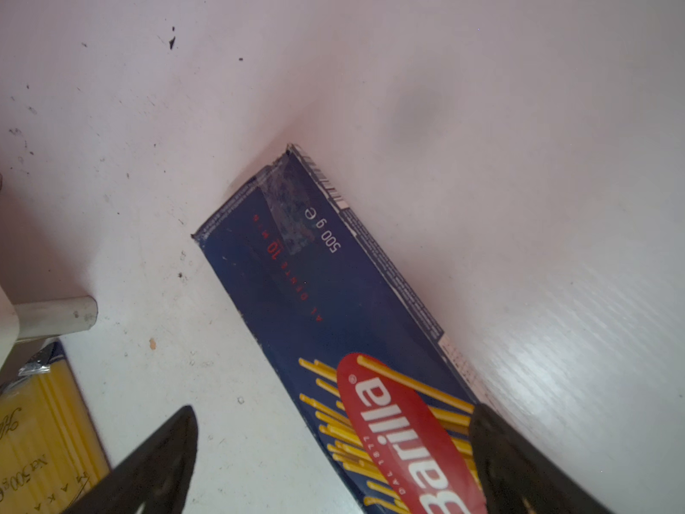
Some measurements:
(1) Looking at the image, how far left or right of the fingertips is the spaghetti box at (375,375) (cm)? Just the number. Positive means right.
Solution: 2.1
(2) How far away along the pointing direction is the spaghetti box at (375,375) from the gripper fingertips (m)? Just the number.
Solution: 0.023
